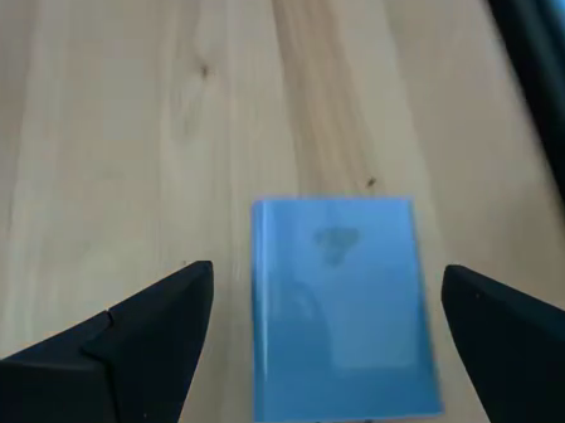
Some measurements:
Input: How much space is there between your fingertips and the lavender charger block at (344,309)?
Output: 0.010 m
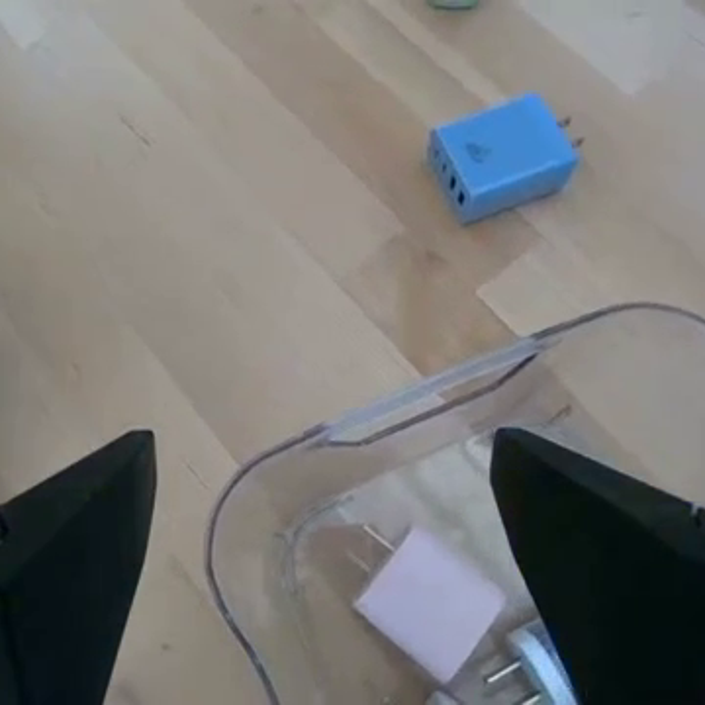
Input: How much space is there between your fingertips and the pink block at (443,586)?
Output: 0.164 m
